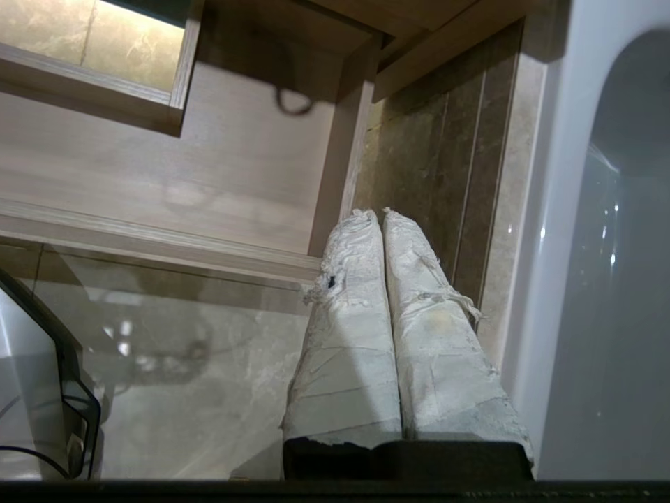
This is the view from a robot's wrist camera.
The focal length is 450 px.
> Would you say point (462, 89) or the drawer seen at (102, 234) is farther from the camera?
point (462, 89)
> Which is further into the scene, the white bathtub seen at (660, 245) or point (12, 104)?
white bathtub seen at (660, 245)
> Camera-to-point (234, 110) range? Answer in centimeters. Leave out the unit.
75
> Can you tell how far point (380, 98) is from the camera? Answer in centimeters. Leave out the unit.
88
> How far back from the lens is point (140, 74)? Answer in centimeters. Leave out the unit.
92
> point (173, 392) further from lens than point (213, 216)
Yes
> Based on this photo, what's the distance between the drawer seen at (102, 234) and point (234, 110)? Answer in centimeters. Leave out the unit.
30
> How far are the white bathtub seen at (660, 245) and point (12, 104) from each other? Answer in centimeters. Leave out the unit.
132
